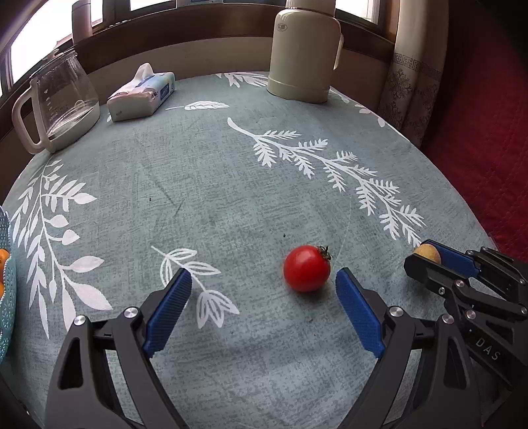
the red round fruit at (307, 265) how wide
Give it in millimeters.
~28 millimeters

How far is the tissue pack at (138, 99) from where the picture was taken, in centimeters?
~24 centimeters

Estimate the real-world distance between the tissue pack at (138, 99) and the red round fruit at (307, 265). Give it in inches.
~13 inches

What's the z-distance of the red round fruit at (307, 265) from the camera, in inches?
~4 inches

